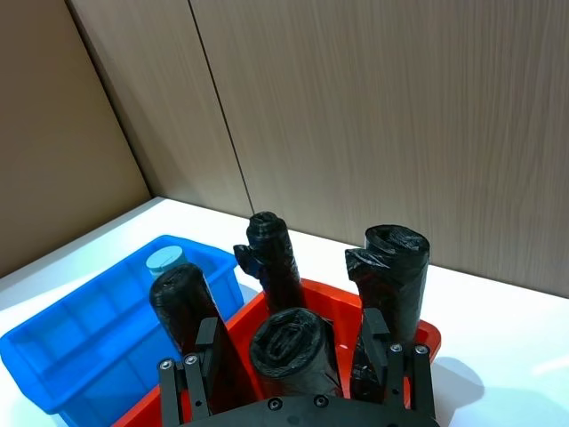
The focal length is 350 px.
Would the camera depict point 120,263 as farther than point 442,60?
Yes

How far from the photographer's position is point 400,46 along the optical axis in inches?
13.74

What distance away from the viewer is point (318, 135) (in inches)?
18.62

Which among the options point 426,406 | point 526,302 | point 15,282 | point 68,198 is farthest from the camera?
point 68,198

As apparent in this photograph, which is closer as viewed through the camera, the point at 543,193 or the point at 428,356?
the point at 428,356

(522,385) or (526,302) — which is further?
(526,302)

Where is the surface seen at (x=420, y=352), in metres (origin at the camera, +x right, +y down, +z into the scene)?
(0.054, 0.054, 0.136)

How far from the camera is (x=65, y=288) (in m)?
0.621

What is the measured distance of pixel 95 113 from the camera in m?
0.800

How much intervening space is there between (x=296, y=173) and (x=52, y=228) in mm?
596

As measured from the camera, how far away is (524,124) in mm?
309

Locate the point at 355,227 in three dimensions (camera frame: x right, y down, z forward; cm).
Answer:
(10.5, 1.9, 50.8)

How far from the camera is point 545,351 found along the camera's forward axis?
0.316m

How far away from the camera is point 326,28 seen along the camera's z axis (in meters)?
0.393

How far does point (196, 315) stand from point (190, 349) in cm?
3.2

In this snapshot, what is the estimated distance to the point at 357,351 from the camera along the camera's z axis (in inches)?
11.04

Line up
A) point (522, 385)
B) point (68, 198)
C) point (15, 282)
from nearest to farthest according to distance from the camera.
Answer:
point (522, 385), point (15, 282), point (68, 198)

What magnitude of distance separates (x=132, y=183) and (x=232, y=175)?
0.376 meters

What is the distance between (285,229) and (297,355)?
14.6 cm

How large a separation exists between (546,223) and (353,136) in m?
0.222

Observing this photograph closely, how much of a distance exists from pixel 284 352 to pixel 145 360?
24.3 centimetres

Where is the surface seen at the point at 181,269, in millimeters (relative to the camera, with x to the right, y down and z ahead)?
(-76, 41, 263)

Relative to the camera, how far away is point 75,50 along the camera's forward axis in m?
0.753
